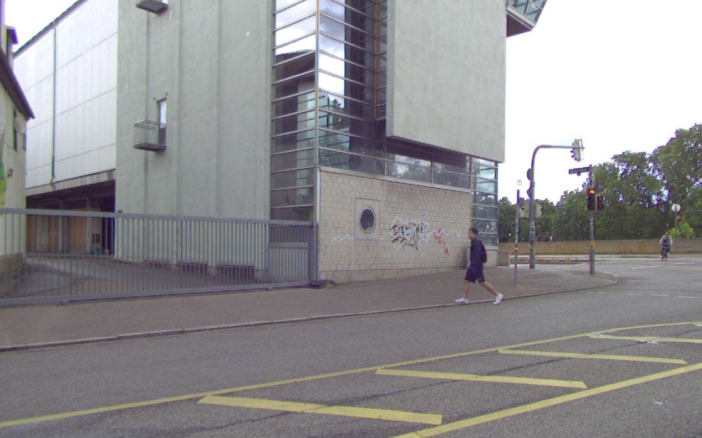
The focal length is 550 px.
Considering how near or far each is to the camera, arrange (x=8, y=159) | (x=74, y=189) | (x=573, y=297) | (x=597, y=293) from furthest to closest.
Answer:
1. (x=74, y=189)
2. (x=8, y=159)
3. (x=597, y=293)
4. (x=573, y=297)

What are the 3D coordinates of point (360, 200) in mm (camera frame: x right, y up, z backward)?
(308, 620, -19245)

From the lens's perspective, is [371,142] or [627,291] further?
[371,142]

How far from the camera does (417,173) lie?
22.4 metres

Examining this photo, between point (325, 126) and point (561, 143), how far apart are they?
55.1 ft

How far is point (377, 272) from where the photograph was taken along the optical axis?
1983 cm

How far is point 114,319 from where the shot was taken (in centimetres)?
950

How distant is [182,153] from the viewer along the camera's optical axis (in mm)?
22861

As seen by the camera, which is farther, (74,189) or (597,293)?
(74,189)

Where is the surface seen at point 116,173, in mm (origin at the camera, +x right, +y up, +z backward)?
(-11757, 2199, -26776)

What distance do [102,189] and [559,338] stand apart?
35289 millimetres

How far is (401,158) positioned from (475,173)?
559 cm

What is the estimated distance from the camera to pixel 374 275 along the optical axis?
19.2 m

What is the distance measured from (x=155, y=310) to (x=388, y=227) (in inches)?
447

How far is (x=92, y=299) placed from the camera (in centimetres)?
1179

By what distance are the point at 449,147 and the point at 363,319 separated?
13.1 m

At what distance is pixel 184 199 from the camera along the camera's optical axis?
893 inches

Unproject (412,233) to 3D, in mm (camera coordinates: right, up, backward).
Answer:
(2348, -571, -21392)

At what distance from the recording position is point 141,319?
9.67m

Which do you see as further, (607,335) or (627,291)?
(627,291)

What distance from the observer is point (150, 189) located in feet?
81.0

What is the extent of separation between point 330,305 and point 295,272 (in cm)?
606

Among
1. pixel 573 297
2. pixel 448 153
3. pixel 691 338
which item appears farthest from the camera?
pixel 448 153
